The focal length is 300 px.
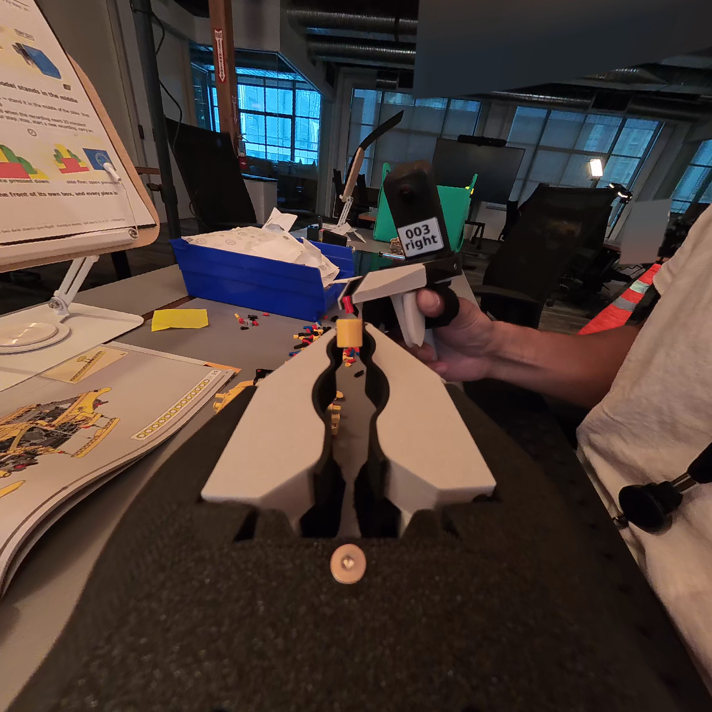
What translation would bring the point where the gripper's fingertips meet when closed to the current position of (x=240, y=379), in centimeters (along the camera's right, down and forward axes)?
(-14.5, 4.4, 22.1)

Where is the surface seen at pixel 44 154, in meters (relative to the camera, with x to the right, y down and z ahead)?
(-0.339, -0.219, 0.325)

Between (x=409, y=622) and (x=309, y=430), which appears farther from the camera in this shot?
(x=309, y=430)

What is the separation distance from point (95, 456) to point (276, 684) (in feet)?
0.92

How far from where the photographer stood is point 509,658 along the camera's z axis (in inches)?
1.59

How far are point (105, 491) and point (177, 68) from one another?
6.36 m

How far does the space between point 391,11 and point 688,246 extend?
595.3 cm

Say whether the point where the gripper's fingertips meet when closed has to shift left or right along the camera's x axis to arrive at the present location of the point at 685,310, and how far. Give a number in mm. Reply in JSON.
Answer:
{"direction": "right", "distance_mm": 266}

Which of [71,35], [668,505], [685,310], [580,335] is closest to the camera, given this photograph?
[668,505]

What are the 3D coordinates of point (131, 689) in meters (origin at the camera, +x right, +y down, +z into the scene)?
(-0.028, 0.042, 0.038)

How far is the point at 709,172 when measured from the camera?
4.92 metres

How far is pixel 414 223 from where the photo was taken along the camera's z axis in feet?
0.93

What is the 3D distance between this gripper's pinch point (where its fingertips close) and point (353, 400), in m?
0.22

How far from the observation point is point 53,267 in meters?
2.38

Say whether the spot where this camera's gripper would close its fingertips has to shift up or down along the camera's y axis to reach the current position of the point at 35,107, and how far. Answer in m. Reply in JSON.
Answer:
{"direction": "up", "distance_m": 0.255}

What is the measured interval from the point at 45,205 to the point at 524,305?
1.16 metres

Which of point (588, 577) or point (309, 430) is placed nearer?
point (588, 577)

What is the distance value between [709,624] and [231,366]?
0.45m

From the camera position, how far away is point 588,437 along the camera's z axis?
0.998ft

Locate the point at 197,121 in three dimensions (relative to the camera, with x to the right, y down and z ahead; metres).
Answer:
(-2.635, -3.889, 4.953)

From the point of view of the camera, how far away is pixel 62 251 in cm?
32.3

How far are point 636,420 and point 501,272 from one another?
1.20 meters

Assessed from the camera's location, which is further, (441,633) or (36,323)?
(36,323)

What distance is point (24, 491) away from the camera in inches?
7.60

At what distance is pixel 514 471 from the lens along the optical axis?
6.9 centimetres

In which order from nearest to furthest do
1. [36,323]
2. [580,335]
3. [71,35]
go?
[580,335] → [36,323] → [71,35]

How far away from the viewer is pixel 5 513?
181 mm
